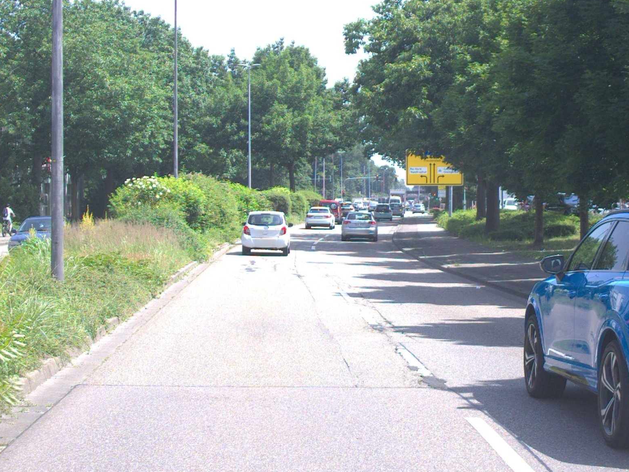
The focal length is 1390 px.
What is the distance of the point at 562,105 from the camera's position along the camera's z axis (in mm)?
29113

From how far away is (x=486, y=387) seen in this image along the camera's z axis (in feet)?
42.6

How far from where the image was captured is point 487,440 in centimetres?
964

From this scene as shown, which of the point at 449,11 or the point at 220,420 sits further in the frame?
the point at 449,11

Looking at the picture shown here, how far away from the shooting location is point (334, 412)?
432 inches

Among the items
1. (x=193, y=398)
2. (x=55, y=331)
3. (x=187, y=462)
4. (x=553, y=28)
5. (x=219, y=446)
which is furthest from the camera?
(x=553, y=28)

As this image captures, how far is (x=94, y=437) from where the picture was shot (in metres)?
9.59

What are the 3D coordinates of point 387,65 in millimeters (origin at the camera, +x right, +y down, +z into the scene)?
(2963, -6877, 56431)

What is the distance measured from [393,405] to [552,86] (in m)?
17.7

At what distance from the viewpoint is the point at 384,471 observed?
8.49 meters

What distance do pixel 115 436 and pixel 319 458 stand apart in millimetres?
1556

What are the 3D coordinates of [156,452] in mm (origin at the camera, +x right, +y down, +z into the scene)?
(-1022, 1390, 8996)

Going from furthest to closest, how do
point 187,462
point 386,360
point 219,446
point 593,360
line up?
point 386,360 → point 593,360 → point 219,446 → point 187,462

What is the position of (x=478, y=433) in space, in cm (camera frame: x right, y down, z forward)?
(117, 140, 992)

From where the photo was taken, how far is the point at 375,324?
20319 millimetres

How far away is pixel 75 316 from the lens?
50.5 ft

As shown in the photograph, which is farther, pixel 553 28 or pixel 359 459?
pixel 553 28

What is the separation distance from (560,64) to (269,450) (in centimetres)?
2048

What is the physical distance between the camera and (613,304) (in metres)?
9.53

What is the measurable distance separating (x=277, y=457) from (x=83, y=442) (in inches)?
55.3

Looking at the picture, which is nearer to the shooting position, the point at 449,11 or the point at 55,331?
the point at 55,331

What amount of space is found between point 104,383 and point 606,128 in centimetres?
1736

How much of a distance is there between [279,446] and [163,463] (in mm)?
962
